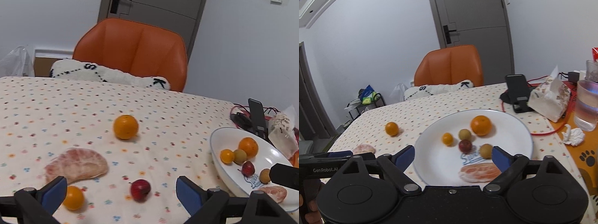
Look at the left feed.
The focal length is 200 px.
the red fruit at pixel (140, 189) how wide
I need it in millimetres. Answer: 23 millimetres
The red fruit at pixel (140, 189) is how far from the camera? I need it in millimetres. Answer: 220 millimetres
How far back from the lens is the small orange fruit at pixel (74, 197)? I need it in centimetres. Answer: 19.2 centimetres
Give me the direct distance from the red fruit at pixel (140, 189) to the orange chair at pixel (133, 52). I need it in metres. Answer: 0.724 metres
